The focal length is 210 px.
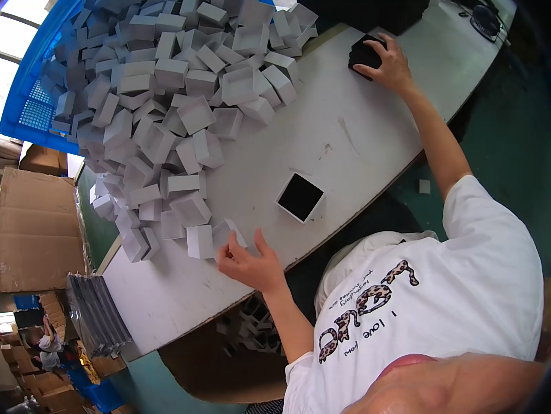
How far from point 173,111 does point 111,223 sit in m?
0.532

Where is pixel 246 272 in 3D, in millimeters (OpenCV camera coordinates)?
(-52, 122, 378)

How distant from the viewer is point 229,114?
544 mm

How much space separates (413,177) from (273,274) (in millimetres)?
1065

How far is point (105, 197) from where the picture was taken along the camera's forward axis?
0.607 m

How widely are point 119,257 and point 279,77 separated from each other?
2.610ft

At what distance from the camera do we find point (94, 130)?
1.399 ft

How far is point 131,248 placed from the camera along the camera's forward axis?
1.715ft

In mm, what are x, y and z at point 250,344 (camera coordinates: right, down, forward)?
(-149, 870, 1139)

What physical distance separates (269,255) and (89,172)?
1084 millimetres

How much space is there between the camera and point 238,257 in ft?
1.247

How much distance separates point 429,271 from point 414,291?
1.26 inches

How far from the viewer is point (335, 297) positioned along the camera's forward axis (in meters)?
0.341

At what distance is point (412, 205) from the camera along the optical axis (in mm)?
1071

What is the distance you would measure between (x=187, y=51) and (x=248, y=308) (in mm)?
1253

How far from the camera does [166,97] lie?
500 millimetres

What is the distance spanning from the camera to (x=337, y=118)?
45.3 cm

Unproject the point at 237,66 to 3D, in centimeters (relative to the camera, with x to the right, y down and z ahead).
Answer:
(-8.7, -33.7, 42.2)
